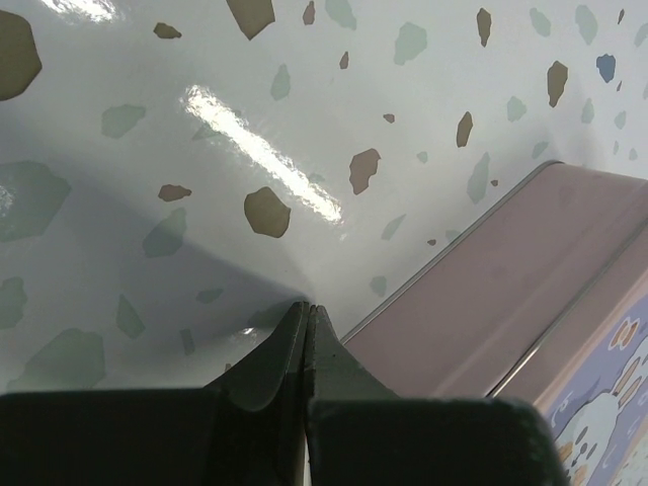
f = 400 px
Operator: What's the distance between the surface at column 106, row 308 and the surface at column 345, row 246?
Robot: 0.082 metres
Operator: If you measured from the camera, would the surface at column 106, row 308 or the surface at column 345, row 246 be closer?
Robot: the surface at column 106, row 308
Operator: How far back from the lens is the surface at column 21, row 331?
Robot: 0.106 metres
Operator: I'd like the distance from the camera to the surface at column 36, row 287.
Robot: 0.104 metres
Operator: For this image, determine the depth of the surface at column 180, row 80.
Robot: 0.104 metres
